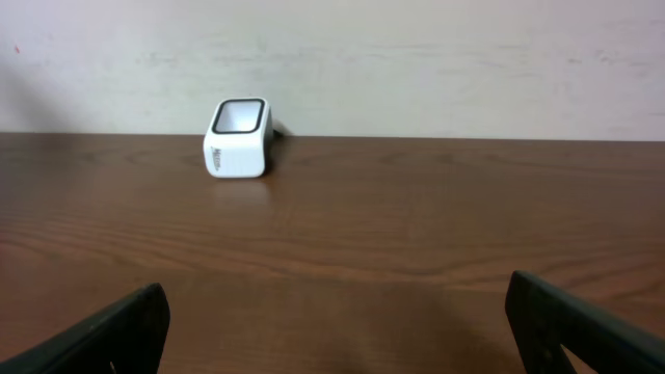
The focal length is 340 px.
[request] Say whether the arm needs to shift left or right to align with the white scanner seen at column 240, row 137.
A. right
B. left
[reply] B.
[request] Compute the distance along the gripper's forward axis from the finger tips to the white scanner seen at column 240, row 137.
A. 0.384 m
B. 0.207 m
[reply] A.
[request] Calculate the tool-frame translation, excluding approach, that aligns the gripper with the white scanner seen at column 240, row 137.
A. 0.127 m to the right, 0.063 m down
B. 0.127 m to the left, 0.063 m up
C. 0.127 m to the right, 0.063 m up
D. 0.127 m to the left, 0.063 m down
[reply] D.
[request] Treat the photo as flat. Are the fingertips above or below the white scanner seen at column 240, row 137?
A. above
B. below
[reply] B.
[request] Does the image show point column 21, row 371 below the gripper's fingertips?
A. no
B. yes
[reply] B.
